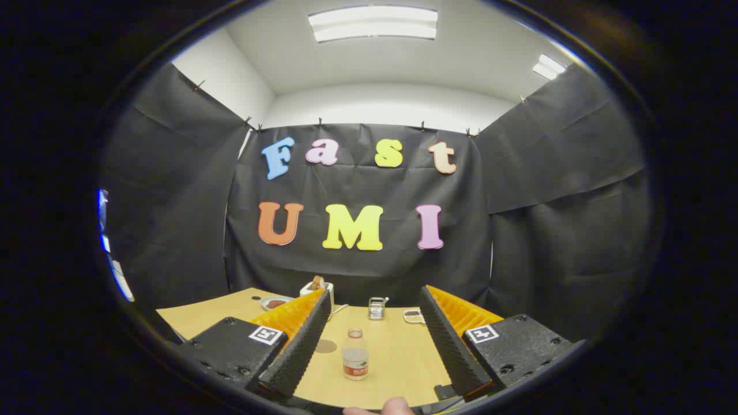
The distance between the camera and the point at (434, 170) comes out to 120.9 centimetres.
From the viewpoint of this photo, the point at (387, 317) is 72.2 centimetres away.
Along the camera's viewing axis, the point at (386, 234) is 108.8 centimetres out.
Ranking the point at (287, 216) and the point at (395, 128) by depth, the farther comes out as the point at (395, 128).
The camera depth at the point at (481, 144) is 119.0 centimetres.
